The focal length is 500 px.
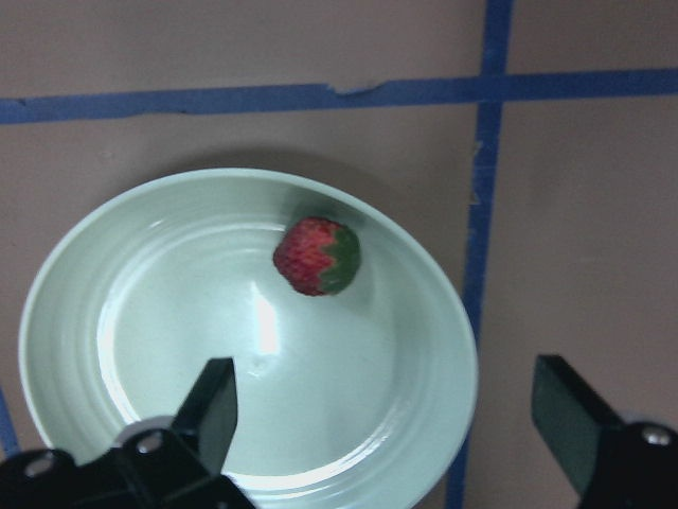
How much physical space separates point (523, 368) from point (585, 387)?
0.383 ft

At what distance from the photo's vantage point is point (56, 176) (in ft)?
0.679

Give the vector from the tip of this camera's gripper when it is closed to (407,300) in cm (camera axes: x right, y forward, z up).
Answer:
(1.4, 4.8, 1.9)

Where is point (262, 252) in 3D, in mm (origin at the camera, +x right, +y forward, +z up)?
(-36, 209, 0)

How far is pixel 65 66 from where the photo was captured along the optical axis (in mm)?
191

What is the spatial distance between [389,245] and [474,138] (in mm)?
55

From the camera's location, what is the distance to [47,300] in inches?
8.09

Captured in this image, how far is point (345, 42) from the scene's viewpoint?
0.611ft

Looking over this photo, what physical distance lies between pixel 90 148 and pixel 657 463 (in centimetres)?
21.3

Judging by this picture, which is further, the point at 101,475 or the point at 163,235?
the point at 163,235

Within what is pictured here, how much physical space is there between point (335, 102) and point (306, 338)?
0.340ft

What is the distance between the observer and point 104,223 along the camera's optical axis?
0.193 m

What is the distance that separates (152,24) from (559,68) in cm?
15.5

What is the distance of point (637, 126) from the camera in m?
0.195

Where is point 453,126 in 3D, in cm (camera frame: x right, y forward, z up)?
(4.2, 19.7, 5.0)

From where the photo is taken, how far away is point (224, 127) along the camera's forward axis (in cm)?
19.8

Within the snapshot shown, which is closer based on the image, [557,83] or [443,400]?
[557,83]

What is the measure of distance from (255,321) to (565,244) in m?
0.139

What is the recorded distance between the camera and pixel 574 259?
0.216 m

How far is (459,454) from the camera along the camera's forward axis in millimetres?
256

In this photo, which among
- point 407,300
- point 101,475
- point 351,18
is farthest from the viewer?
point 407,300

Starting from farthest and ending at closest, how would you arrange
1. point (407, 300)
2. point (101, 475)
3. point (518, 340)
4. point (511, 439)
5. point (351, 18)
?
point (511, 439), point (518, 340), point (407, 300), point (351, 18), point (101, 475)

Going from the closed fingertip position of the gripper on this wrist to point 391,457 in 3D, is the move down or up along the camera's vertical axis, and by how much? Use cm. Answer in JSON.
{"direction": "down", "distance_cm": 6.1}

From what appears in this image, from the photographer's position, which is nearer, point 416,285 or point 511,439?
point 416,285

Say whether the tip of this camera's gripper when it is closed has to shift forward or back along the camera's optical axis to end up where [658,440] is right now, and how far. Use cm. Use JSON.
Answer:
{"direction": "back", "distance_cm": 6.1}

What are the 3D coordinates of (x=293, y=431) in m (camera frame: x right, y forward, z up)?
(-0.026, 0.243, -0.088)

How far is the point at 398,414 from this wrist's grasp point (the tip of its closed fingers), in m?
0.085
